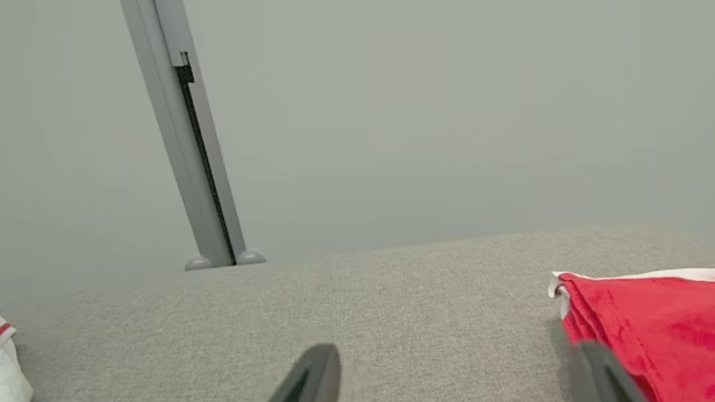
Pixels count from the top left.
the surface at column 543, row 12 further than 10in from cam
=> yep
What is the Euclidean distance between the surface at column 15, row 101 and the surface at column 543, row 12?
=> approx. 26.5in
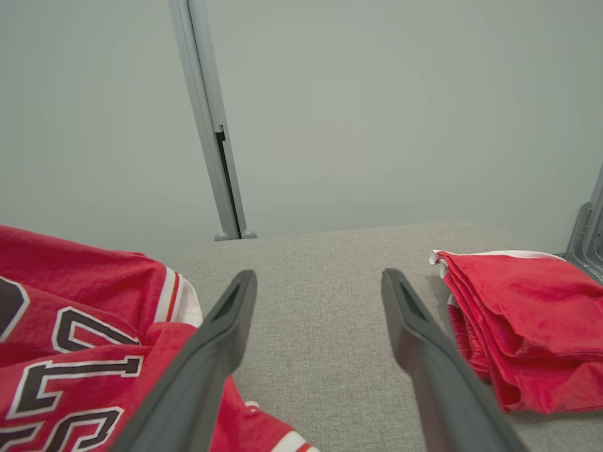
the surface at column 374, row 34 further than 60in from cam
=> nope
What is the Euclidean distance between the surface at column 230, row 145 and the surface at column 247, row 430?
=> approx. 27.8in
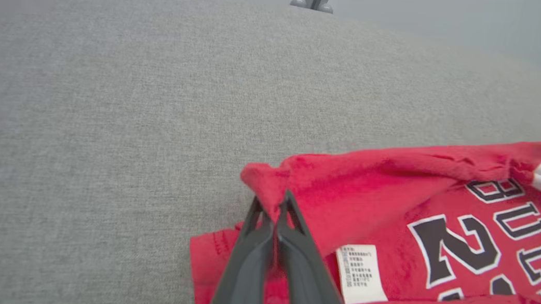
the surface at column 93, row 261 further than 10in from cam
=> nope
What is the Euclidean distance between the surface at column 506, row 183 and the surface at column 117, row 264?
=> approx. 12.4in
